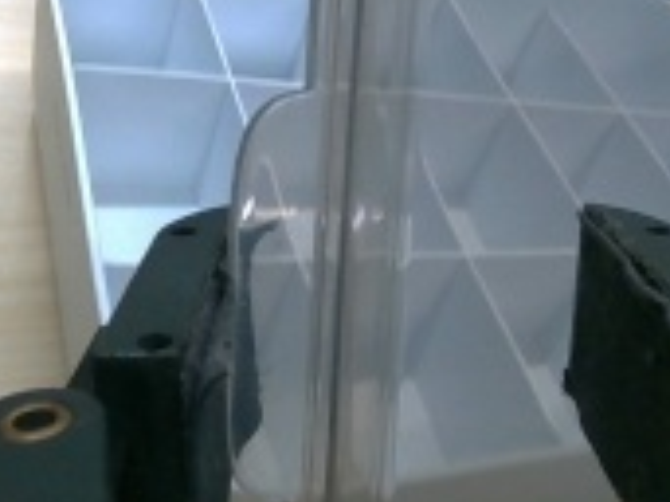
pixel (21, 280) farther than pixel (303, 445) by ... 18.2 centimeters
depth to pixel (287, 351) ... 10.4 centimeters
pixel (186, 264) depth estimate ... 9.2 centimeters
range to pixel (115, 394) ... 7.4 centimeters
pixel (291, 272) z distance from camera ... 11.1 centimeters
